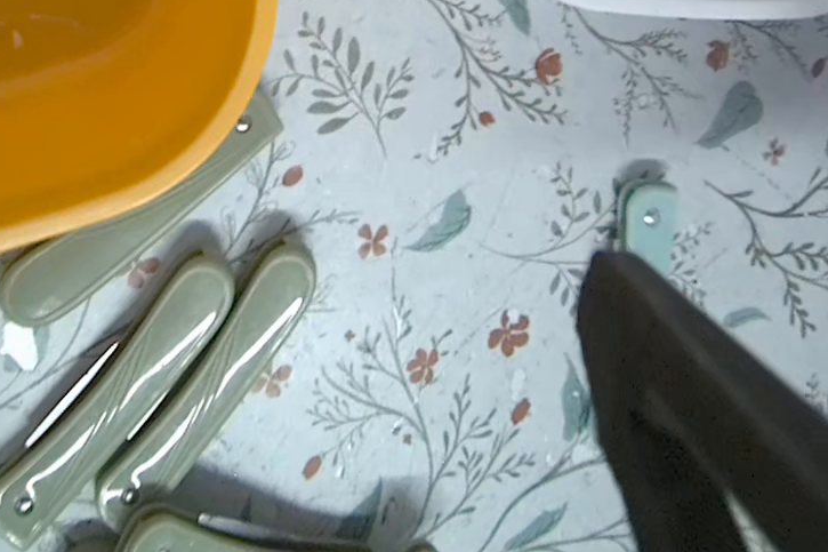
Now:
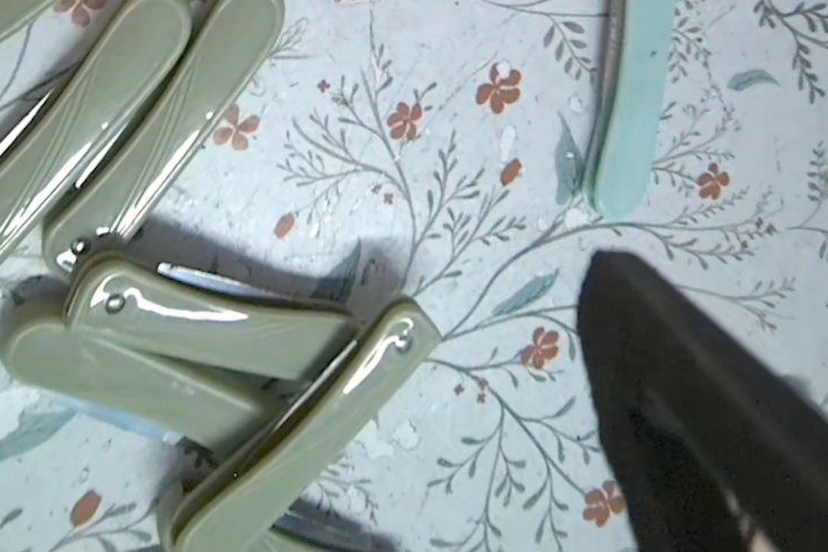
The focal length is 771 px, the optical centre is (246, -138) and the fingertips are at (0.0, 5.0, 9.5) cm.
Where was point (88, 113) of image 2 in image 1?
[142, 373]
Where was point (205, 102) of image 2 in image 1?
[244, 358]
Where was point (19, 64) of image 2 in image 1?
[81, 324]
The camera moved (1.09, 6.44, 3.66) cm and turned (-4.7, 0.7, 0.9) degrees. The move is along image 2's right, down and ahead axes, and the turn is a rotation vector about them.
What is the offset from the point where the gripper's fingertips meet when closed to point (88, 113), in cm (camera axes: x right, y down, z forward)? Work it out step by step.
Match in image 1: (142, 373)
Lens distortion: small, but non-square pixels can throw off triangulation
Depth ≈ 21.7 cm
Right of the camera ≈ -4.4 cm
Down from the camera ≈ 6.6 cm
From the fingertips = (right, down, depth) - fingertips = (-4.4, 6.6, 21.7) - (0.0, 5.0, 9.5) = (-4.4, 1.6, 12.2) cm
Would closing now pinch that exact spot? no
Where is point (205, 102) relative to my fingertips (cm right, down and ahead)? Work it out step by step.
Match in image 1: (244, 358)
Lens distortion: small, but non-square pixels can throw off triangulation
Depth ≈ 22.6 cm
Right of the camera ≈ -1.2 cm
Down from the camera ≈ 6.6 cm
From the fingertips = (right, down, depth) - fingertips = (-1.2, 6.6, 22.6) - (0.0, 5.0, 9.5) = (-1.2, 1.6, 13.1) cm
Would closing now pinch that exact spot? no
